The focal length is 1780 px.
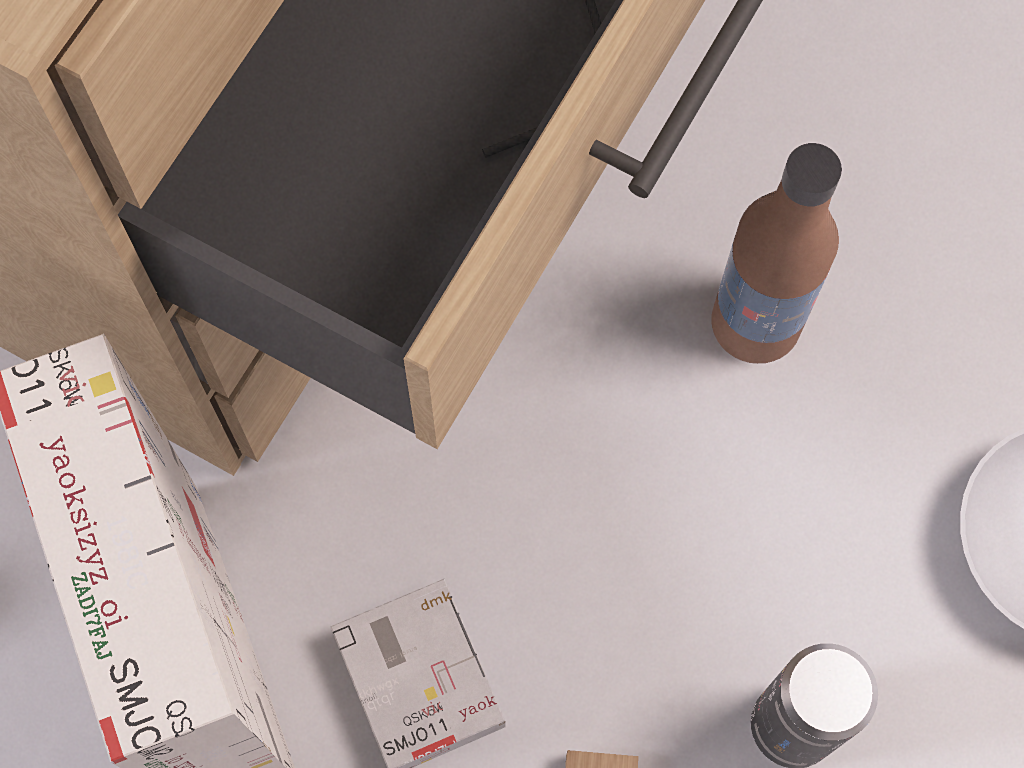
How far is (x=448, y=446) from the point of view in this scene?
1152 millimetres

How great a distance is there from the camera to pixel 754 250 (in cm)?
103.5

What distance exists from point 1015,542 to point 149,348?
556 mm

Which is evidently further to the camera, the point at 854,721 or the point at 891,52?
the point at 891,52

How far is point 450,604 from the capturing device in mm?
1090

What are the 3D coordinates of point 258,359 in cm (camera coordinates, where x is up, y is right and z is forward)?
(1.4, -14.7, 103.6)

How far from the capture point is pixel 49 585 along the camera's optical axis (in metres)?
1.121

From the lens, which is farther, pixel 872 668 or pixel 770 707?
pixel 872 668

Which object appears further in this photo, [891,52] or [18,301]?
[891,52]

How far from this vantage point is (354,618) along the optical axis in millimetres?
1087

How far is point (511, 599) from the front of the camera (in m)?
1.120

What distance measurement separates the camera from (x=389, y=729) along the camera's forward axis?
106.5 centimetres

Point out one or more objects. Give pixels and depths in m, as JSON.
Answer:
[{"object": "box", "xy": [418, 676], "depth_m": 1.076}, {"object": "can", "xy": [814, 705], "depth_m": 0.965}]

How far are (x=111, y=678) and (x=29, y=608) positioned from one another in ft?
1.046

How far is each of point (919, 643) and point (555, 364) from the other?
291 mm

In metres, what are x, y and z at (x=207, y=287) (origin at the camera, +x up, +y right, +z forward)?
(0.045, -0.143, 0.836)

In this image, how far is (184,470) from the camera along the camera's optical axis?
108.6 centimetres

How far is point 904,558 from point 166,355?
0.488 metres
